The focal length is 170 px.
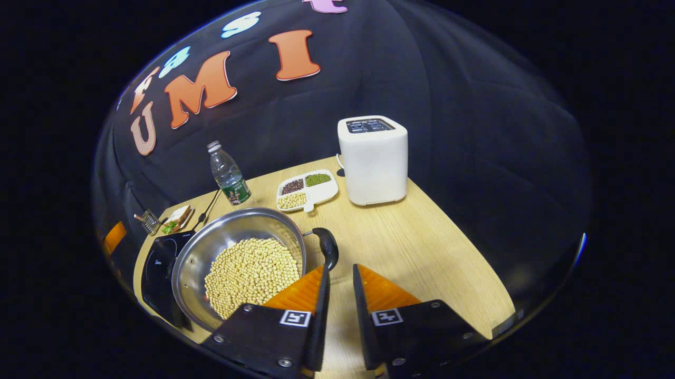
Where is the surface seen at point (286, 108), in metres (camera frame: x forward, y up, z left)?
(0.532, 0.359, 0.193)

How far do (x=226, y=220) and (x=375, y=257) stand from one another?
11.41 inches

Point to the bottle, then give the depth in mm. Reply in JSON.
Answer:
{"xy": [229, 179], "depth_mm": 308}

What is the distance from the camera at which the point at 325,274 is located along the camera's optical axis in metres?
0.121

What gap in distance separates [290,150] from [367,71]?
47.7cm

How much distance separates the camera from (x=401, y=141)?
0.249 metres

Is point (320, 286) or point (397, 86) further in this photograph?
point (397, 86)

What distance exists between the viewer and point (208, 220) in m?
0.408

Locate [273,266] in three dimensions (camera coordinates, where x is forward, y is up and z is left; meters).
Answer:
(0.230, -0.131, 0.103)

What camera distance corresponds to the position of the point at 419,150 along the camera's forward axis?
64.6 cm

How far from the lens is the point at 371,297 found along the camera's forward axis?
0.086 metres

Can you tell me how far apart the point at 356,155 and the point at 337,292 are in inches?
9.31

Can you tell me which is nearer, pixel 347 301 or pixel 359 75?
pixel 347 301

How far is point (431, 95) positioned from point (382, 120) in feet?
1.360

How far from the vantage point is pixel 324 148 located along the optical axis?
655 millimetres

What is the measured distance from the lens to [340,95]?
0.533 metres

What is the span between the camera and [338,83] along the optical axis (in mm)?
503

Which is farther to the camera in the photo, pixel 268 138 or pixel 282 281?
pixel 268 138
